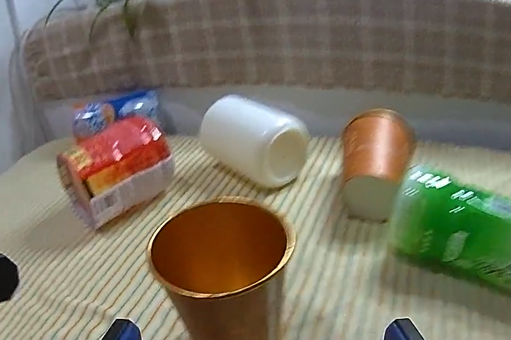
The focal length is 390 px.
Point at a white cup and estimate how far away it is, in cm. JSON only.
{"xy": [255, 146], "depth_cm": 34.0}
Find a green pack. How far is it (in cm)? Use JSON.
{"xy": [471, 237], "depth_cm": 23.0}
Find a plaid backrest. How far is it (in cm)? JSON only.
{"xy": [333, 37], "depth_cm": 39.9}
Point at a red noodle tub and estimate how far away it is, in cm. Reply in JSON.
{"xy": [118, 174], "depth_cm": 32.2}
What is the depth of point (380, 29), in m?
0.377
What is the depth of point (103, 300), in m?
0.270
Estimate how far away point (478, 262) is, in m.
0.232
